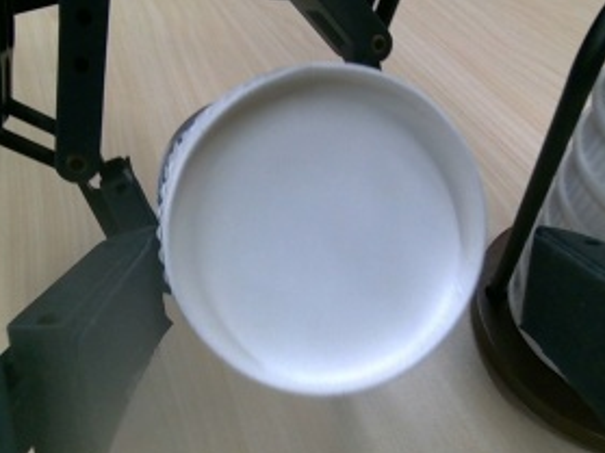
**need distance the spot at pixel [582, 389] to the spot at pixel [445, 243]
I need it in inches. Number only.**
1.4

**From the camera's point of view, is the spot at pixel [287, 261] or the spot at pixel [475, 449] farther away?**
spot at pixel [475, 449]

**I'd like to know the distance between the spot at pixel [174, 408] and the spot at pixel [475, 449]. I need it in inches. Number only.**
4.5

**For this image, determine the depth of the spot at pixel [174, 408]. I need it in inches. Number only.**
7.3

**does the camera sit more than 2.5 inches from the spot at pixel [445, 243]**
Yes.

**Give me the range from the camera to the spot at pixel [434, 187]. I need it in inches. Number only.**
3.7

